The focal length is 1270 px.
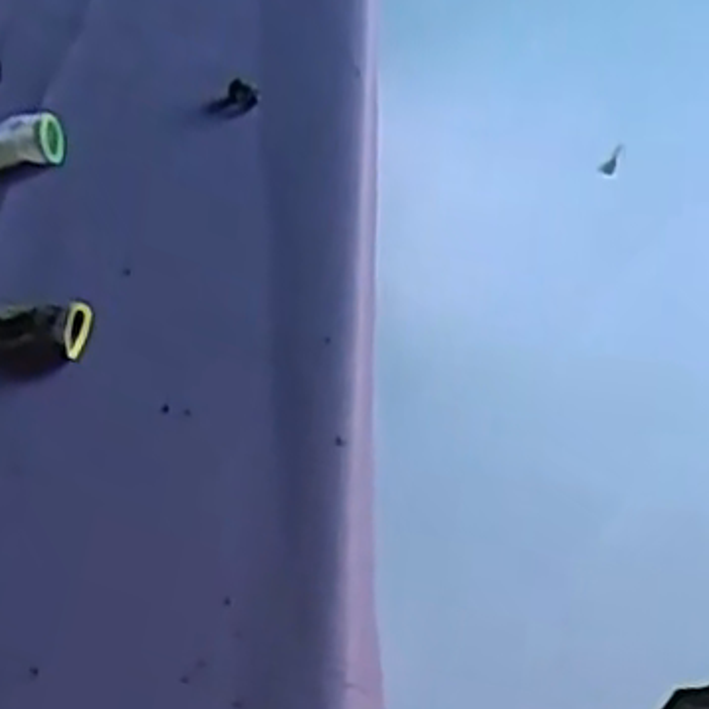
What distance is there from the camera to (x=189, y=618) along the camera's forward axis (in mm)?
370

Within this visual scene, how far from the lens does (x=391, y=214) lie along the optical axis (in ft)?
5.774

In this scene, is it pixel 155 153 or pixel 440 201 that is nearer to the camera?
pixel 155 153

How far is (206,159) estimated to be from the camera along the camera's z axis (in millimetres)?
482

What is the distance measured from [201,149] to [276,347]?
0.102 metres

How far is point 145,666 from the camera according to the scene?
1.188 ft

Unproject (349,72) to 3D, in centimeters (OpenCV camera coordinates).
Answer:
(-0.2, -11.2, 50.6)

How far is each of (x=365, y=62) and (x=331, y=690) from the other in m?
0.263

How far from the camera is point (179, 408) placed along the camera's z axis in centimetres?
41.5

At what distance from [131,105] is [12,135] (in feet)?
0.167

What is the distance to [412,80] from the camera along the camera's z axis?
168.6cm

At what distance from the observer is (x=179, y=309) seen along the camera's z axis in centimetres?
43.7

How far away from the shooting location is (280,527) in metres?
0.388

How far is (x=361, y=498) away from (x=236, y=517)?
39mm

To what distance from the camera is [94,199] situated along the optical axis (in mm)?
472

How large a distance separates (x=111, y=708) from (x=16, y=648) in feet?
0.113

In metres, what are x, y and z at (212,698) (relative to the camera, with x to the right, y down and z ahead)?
(-0.040, 0.097, 0.356)

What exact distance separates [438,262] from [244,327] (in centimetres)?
143.0

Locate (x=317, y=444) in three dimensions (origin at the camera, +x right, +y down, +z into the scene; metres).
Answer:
(-0.012, 0.029, 0.404)

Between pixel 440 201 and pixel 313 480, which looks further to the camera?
pixel 440 201

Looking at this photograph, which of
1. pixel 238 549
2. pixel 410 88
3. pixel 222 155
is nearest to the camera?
pixel 238 549

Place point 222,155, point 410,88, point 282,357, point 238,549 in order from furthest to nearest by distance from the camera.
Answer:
point 410,88 → point 222,155 → point 282,357 → point 238,549

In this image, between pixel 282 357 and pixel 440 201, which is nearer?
pixel 282 357
